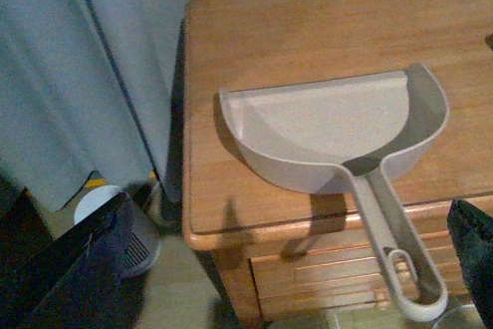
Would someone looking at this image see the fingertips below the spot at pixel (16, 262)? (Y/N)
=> N
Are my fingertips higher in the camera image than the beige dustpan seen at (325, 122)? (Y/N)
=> N
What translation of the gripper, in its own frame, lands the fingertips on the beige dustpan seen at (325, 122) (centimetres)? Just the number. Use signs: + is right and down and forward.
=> [+7, +14, +30]
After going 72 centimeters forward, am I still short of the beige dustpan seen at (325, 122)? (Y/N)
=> N
